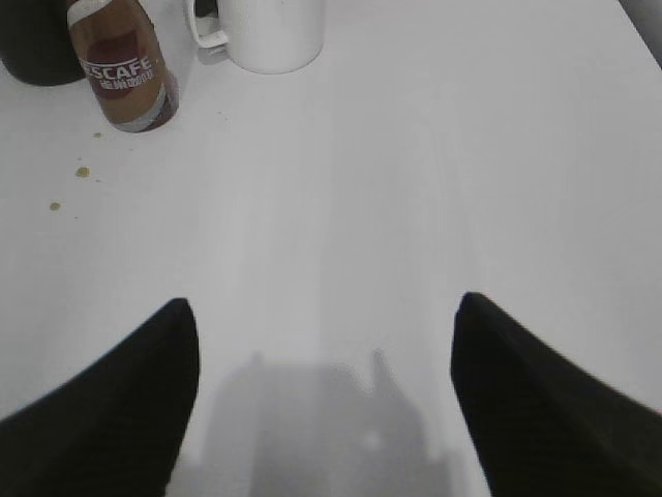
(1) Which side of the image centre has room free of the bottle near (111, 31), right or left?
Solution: right
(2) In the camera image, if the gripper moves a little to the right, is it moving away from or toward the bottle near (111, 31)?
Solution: away from
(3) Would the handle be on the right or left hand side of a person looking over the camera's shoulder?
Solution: left
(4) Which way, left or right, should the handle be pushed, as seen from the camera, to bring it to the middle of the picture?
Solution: right
